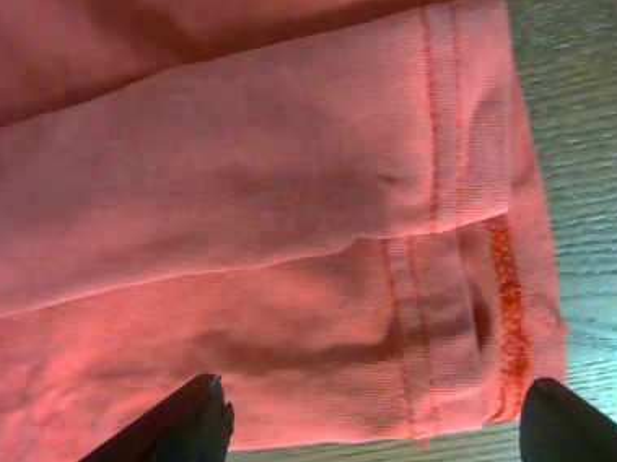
Seen from the camera, pixel x=31, y=90 lies at a depth of 15.9 centimeters.
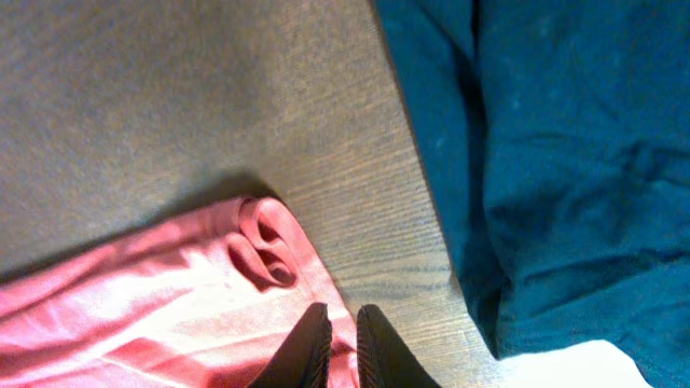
Seen from the camera, pixel x=592, y=363 lies at a depth of 17.5 centimeters.
